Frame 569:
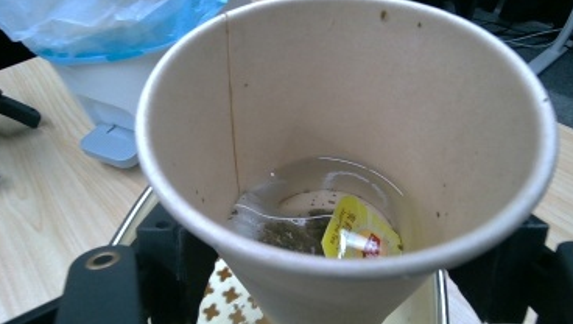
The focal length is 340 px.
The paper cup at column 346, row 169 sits 6 inches from the camera.
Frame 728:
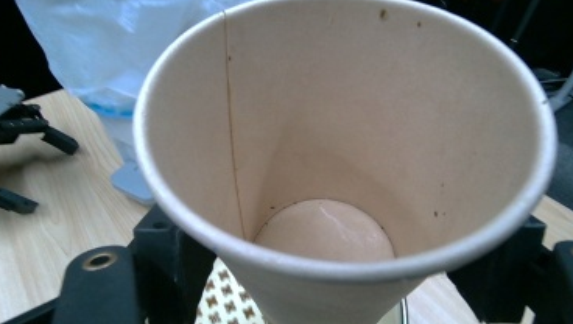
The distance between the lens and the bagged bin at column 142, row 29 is 9 inches.
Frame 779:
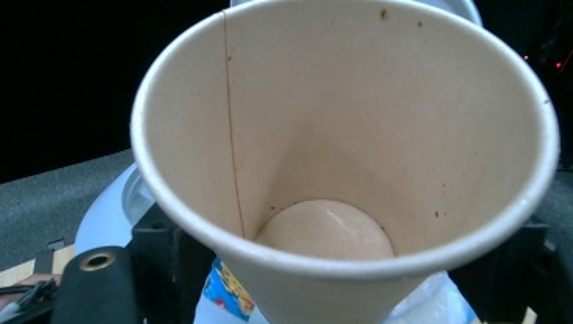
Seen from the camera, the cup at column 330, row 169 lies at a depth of 6 inches.
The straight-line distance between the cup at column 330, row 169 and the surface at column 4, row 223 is 64 inches.
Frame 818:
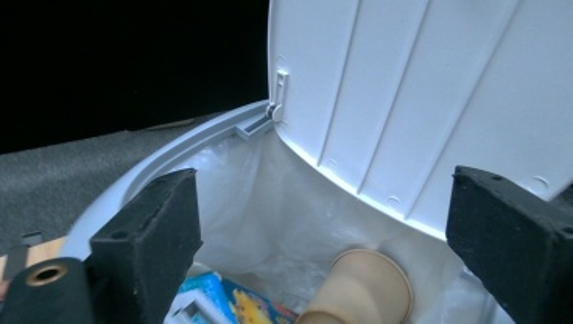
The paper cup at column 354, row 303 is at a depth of 9 inches.
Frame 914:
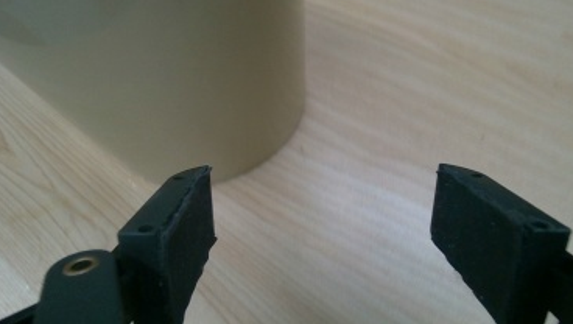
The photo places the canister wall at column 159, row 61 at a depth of 5 inches.
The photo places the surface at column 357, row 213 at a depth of 7 inches.
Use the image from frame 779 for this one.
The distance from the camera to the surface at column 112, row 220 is 8 inches.
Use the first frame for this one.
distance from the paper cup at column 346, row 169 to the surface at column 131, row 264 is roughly 4 inches
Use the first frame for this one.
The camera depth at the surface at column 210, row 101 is 4 inches.
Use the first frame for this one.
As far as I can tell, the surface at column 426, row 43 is 3 inches from the camera.
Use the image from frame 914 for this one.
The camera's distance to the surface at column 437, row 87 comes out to 9 inches.
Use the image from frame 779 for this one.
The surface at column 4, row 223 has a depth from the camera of 52 inches.
